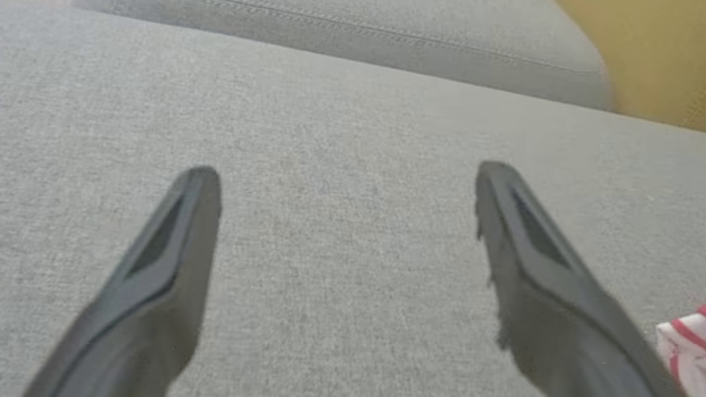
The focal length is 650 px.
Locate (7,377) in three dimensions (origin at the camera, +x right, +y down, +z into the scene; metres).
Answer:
(-0.099, 0.051, 0.188)

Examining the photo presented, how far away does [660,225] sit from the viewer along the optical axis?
0.355m

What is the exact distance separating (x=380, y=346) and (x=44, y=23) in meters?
0.273

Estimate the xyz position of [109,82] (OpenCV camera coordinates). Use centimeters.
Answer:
(-12.3, -5.8, 31.9)

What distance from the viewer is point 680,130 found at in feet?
1.669

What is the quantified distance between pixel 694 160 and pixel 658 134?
0.039 meters

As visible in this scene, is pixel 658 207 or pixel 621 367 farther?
pixel 658 207

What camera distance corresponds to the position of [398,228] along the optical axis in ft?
0.941

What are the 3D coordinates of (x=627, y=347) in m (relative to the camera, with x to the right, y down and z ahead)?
(0.030, 0.016, 0.073)

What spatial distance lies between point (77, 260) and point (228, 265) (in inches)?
2.06

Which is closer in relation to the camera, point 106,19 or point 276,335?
point 276,335

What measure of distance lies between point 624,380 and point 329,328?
0.558 feet

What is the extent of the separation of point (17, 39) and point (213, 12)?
0.235 metres

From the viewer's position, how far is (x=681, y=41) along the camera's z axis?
688 millimetres

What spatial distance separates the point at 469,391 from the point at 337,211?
0.304ft

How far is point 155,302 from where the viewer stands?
8.0cm

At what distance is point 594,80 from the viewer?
70.5 cm

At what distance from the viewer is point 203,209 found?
0.315ft

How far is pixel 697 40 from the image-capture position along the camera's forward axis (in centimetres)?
67.2

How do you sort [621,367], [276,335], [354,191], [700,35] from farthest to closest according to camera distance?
1. [700,35]
2. [354,191]
3. [276,335]
4. [621,367]

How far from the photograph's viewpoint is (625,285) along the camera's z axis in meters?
0.302

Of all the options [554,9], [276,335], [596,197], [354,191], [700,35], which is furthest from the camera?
[554,9]

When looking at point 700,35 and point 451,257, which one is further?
point 700,35
